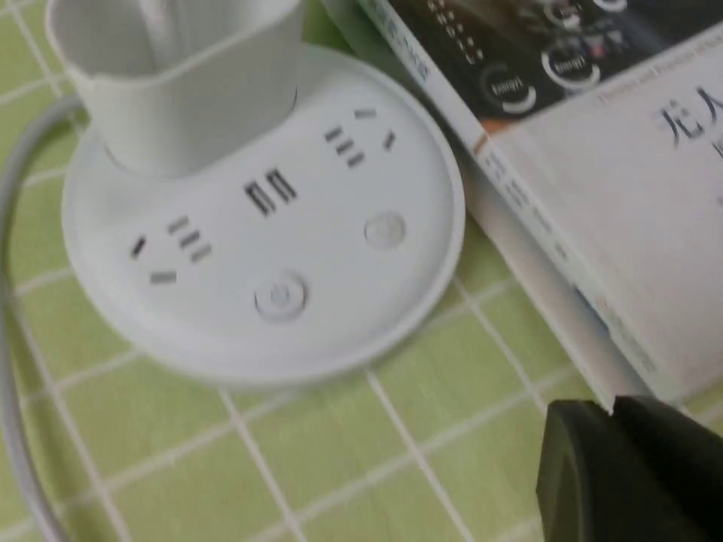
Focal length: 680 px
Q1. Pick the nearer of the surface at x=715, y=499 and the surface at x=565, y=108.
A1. the surface at x=715, y=499

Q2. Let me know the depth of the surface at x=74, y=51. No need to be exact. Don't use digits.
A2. one hundred seventy-seven millimetres

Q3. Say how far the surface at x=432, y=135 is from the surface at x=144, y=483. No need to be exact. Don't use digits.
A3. one hundred fifty-three millimetres

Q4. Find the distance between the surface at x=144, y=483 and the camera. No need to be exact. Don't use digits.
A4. two hundred eighteen millimetres

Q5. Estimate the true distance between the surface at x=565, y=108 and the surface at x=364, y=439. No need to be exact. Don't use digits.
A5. one hundred thirty-five millimetres

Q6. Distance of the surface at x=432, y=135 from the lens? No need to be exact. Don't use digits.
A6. two hundred forty-two millimetres

